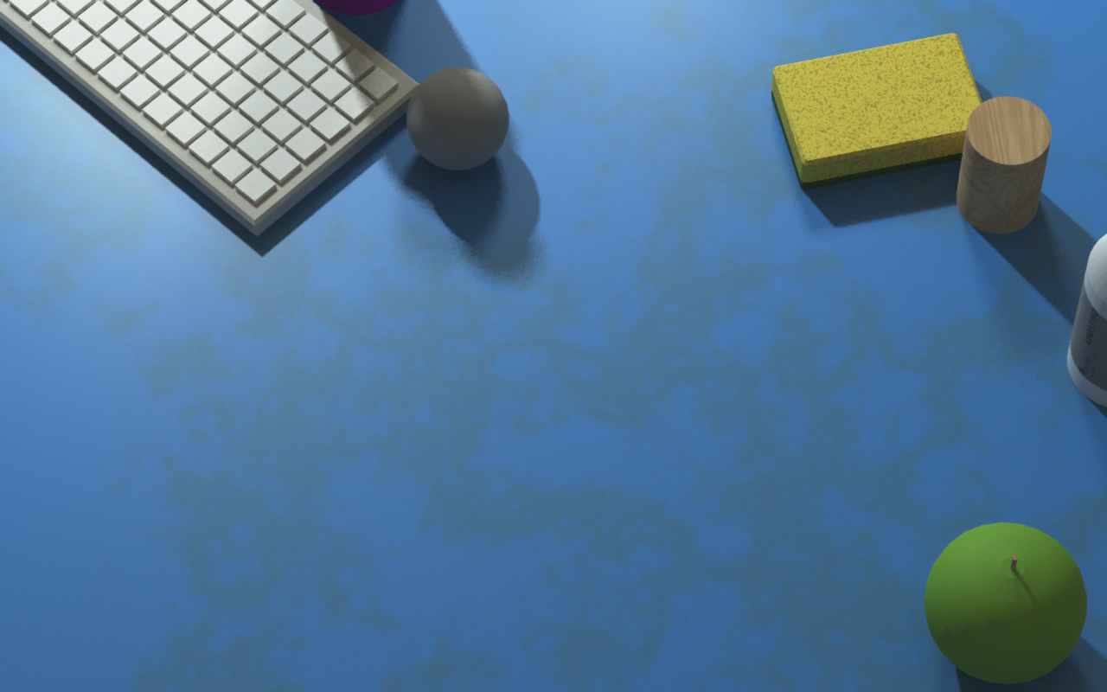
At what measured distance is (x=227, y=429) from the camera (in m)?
1.647

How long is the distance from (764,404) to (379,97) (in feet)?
0.936

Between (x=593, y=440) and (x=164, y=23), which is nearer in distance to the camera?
(x=593, y=440)

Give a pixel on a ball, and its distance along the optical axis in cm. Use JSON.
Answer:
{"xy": [457, 118], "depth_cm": 168.8}

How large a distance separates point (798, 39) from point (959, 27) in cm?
9.3

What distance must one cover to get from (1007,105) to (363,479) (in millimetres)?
399

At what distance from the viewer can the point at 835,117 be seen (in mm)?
1714

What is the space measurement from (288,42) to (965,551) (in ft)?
1.660

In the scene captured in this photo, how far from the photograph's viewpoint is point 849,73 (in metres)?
1.729

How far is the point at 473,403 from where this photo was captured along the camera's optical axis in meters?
1.652

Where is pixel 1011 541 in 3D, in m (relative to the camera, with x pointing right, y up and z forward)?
(0.224, -0.096, 1.519)

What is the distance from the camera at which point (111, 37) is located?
5.796ft

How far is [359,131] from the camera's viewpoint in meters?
1.731

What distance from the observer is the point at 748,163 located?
173.1 cm

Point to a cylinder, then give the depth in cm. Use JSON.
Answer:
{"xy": [1003, 164], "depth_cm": 164.7}

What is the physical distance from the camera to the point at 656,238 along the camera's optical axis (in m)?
1.705

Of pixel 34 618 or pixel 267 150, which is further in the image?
pixel 267 150

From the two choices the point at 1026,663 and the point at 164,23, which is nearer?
the point at 1026,663

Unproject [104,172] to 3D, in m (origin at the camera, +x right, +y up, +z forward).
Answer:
(-0.251, 0.097, 1.737)
